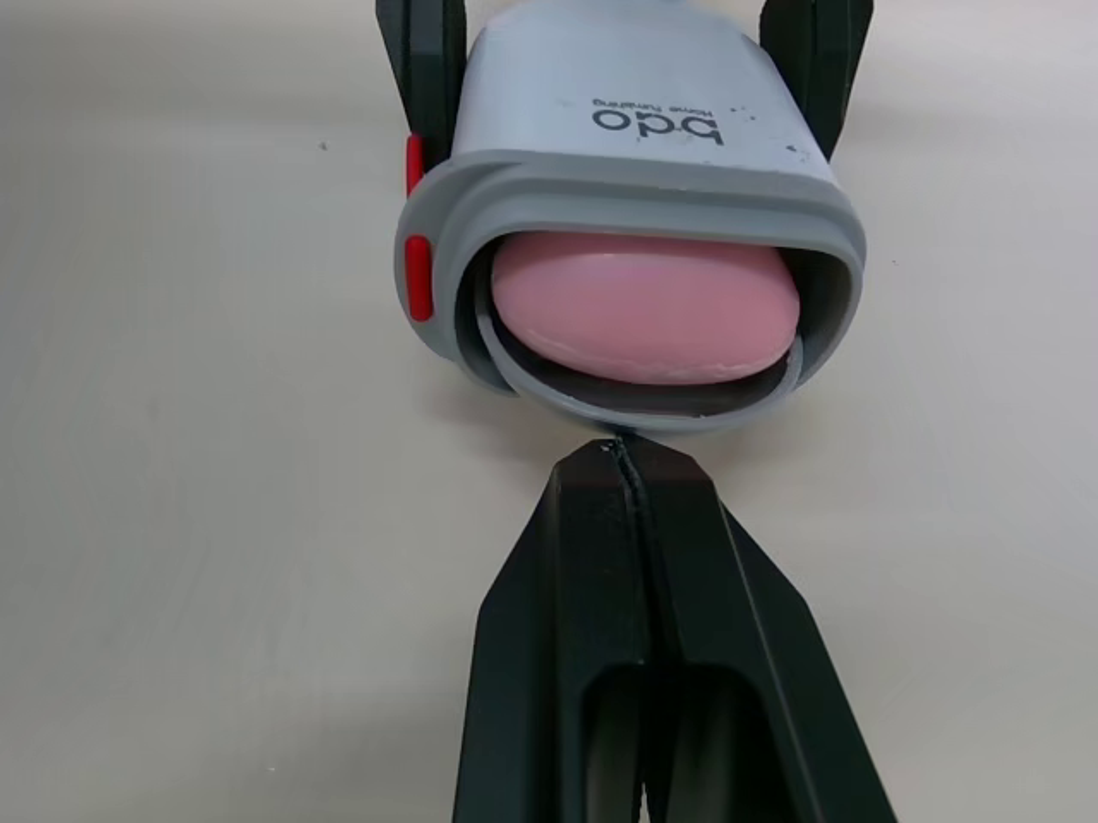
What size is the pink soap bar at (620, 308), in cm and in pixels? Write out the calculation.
Physical size ≈ 4.8 cm
Endpoints: (494, 301), (798, 319)
Size in the image = √((798 - 494)² + (319 - 301)²) = 305 px
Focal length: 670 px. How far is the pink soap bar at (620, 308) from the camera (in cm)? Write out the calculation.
Distance from the camera = focal length · physical size / size in the image = 670 · 4.8 / 305 = 10.5 cm
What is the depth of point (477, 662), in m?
0.061
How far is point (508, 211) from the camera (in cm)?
9.6
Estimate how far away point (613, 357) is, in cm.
10.1
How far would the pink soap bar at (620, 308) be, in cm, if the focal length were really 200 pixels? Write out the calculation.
Distance from the camera = focal length · physical size / size in the image = 200 · 4.8 / 305 = 3.1 cm
